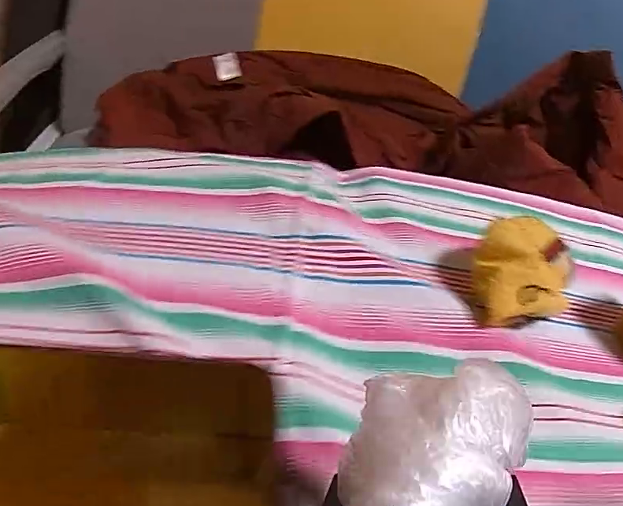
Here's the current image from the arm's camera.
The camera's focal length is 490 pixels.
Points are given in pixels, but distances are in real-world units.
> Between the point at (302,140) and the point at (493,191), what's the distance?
~36.4 cm
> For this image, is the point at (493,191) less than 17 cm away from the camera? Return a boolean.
false
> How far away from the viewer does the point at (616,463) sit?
~19.5 cm
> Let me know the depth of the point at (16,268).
~26.1 cm
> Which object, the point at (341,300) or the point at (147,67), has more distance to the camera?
the point at (147,67)
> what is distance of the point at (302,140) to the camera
~69.7 cm
